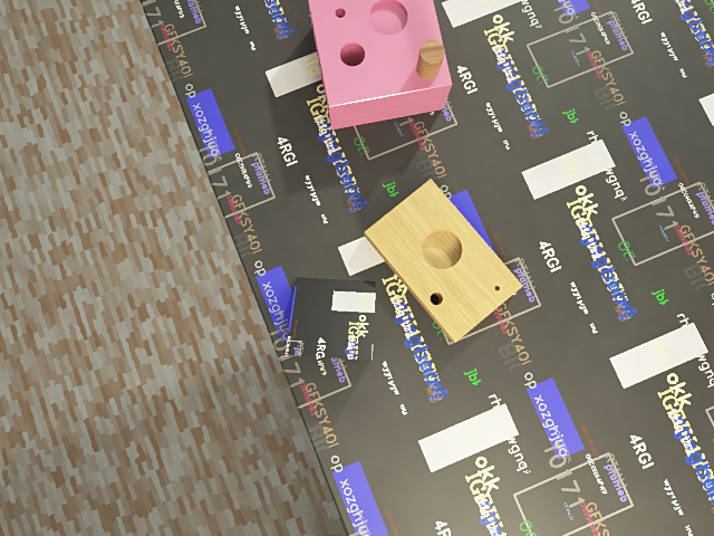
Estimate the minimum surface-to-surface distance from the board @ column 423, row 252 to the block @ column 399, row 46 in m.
0.062 m
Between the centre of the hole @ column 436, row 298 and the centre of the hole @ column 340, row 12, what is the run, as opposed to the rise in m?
0.233 m
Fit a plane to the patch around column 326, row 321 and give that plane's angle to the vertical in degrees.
62°
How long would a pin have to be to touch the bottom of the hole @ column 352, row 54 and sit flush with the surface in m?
0.028 m
